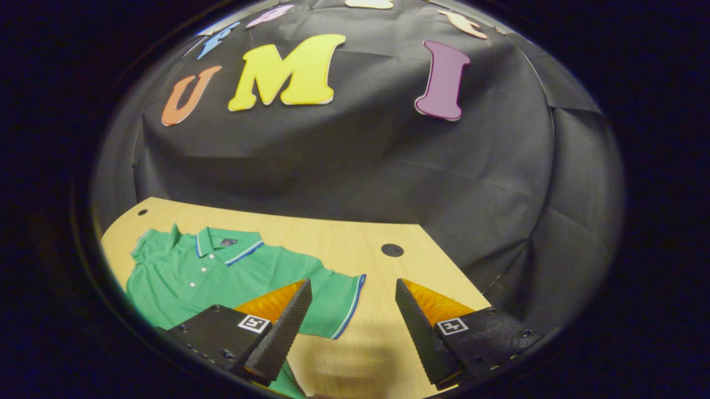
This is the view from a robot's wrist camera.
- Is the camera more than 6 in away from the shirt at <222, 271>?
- yep
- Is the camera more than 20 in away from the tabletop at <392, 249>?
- nope
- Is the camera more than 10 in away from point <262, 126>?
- yep
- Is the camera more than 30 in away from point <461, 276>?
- nope
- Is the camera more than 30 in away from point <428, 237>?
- nope
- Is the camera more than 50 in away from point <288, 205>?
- nope
